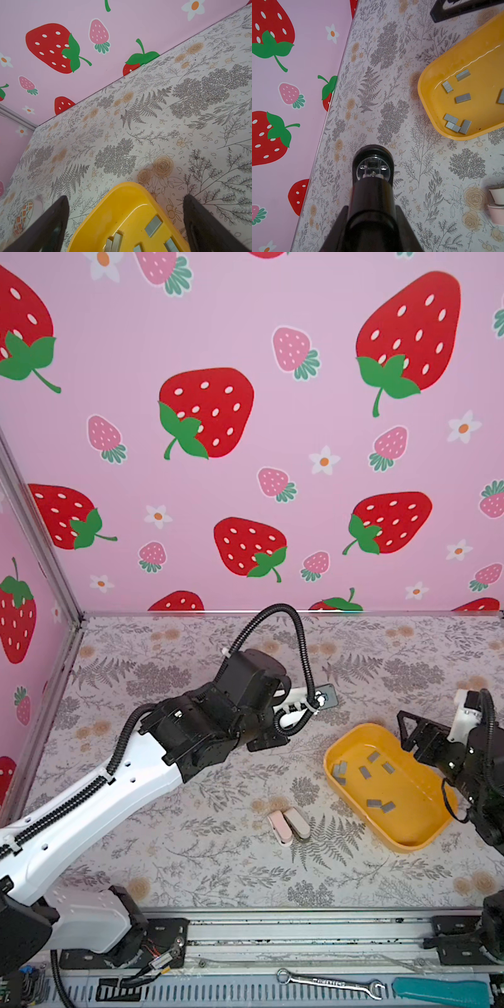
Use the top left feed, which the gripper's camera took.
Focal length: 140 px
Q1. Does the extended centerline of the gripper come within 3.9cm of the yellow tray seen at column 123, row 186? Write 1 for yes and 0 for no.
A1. 0

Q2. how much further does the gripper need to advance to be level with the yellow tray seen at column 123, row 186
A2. Approx. 87mm.

